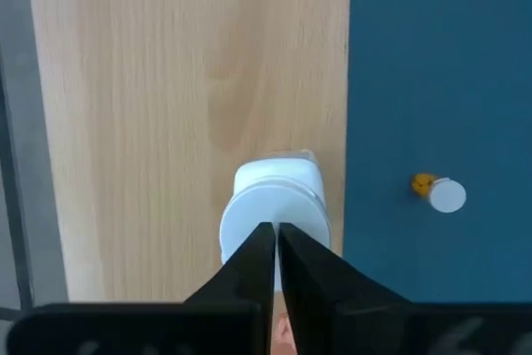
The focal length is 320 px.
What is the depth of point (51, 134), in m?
0.215
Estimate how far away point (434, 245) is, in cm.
32.1
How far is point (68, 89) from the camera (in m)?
0.207
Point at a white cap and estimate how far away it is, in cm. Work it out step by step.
Position in the image: (447, 192)
Opposite edges: (429, 195), (465, 195)
Apparent size = 465 − 429 = 36 px
Physical size ≈ 2.7 cm
Depth = focal length × physical size / apparent size = 320 × 2.7 / 36 = 24.0 cm
